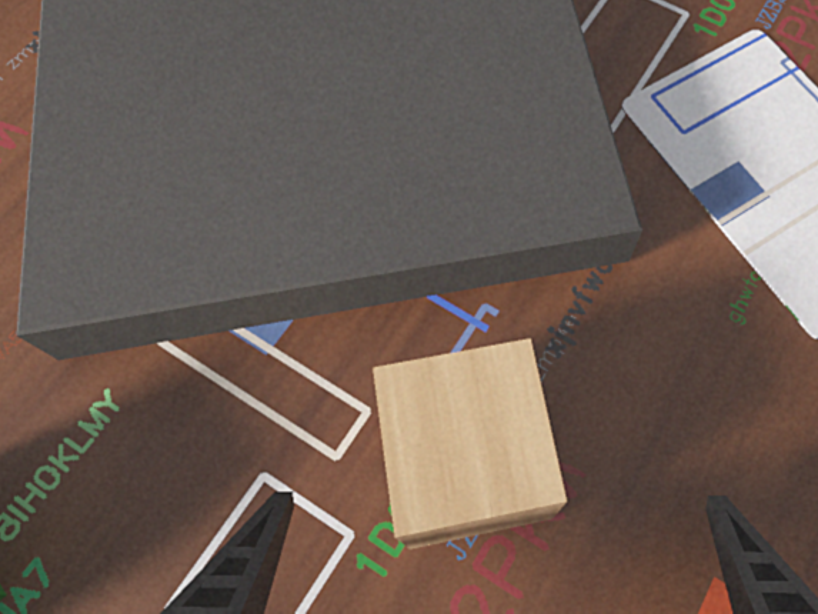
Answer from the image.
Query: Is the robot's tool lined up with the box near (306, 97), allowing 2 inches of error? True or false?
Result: False.
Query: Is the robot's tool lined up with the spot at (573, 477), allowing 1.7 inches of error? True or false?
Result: True.
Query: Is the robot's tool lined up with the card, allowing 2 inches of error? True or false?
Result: False.
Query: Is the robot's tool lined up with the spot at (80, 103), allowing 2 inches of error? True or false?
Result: False.
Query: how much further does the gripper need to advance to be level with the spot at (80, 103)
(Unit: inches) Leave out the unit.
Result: 2.6
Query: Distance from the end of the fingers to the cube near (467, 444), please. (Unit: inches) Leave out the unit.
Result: 0.9
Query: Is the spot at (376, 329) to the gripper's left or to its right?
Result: left
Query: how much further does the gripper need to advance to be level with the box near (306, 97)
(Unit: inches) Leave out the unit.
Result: 2.7
